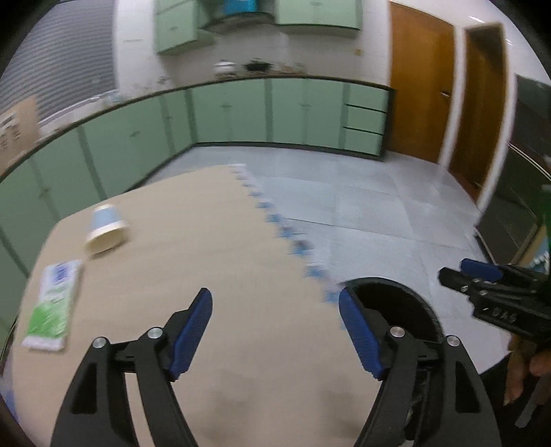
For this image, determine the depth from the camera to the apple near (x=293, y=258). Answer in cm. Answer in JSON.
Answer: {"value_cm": null}
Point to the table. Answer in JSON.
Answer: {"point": [214, 241]}
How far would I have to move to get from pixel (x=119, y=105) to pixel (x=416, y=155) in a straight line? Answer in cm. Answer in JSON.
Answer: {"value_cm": 313}
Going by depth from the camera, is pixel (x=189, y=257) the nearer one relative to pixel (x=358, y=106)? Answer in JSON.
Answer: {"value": true}
